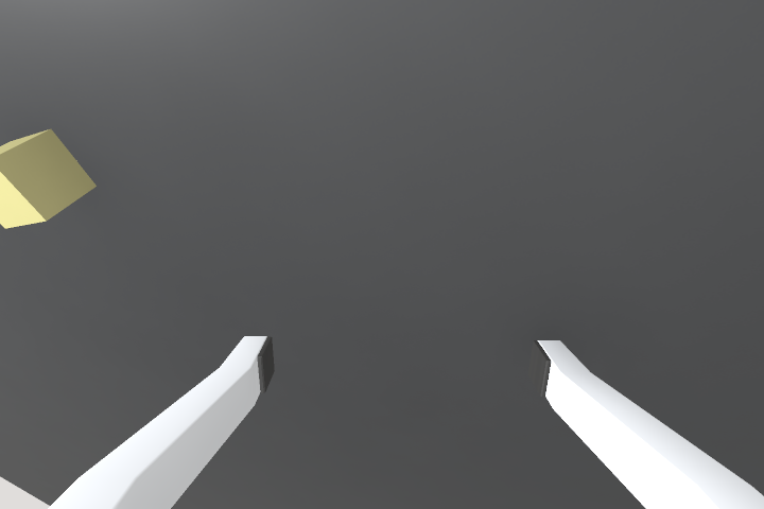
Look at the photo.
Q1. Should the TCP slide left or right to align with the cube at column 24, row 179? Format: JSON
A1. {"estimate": "left"}

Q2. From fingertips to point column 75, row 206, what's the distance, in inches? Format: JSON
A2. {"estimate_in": 6.5}

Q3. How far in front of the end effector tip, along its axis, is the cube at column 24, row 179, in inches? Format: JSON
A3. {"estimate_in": 0.2}

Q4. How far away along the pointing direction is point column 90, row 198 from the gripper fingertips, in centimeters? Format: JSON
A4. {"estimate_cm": 3.4}

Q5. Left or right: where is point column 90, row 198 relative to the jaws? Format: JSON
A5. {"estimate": "left"}

